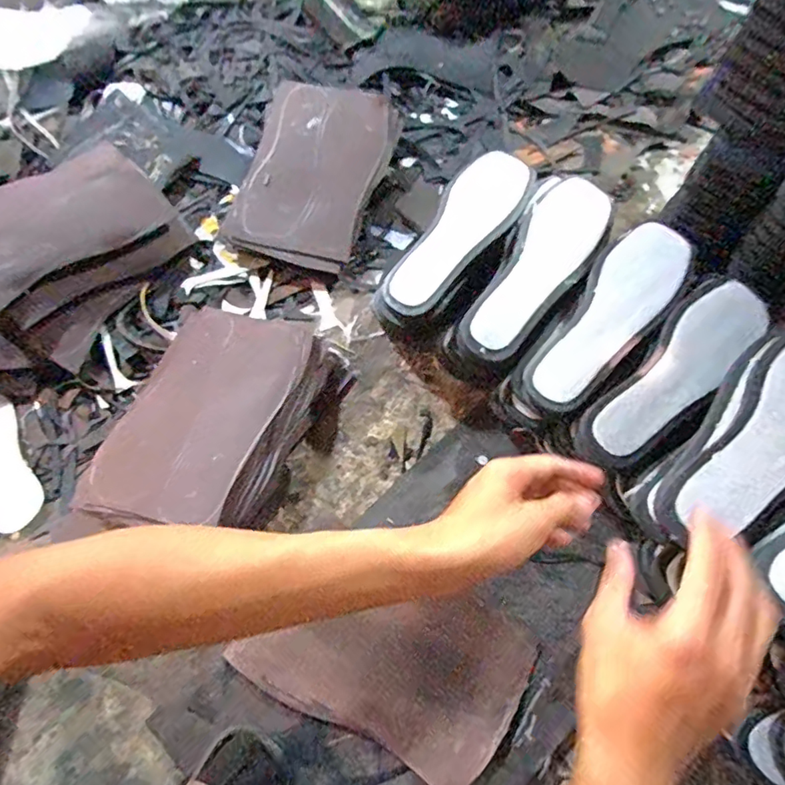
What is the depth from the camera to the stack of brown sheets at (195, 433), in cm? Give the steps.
Opposite edges: (75, 510), (343, 364)
Real size across the view ≈ 35.2 cm
Apparent size = √((343 − 75)² + (510 − 364)²) = 305 px
Focal length ≈ 520 px
Distance = focal length × real size ÷ apparent size = 520 × 35.2 ÷ 305 = 60.0 cm
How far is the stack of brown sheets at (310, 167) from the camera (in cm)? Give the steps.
Opposite edges: (355, 89), (286, 263)
Real size across the view ≈ 26.7 cm
Apparent size = √((355 − 286)² + (263 − 89)²) = 187 px
Distance = focal length × real size ÷ apparent size = 520 × 26.7 ÷ 187 = 74.2 cm
